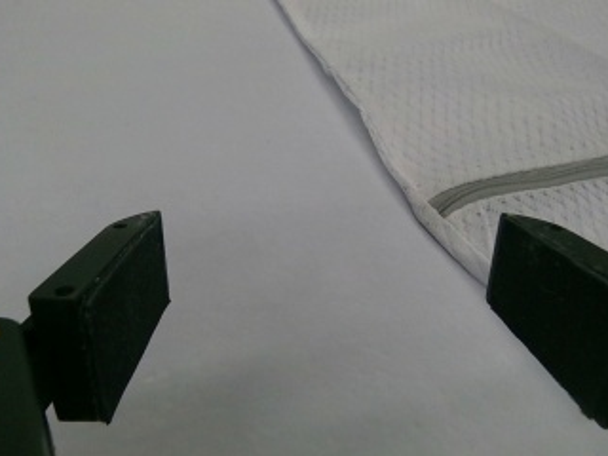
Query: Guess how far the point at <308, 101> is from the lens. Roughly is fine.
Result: approx. 237 mm
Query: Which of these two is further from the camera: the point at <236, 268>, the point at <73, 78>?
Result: the point at <73, 78>
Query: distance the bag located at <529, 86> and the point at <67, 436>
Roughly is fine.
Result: approx. 290 mm
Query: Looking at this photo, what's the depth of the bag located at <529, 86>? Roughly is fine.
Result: approx. 256 mm
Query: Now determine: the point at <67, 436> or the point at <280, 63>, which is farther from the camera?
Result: the point at <280, 63>
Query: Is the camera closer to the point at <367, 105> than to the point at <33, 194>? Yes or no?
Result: no
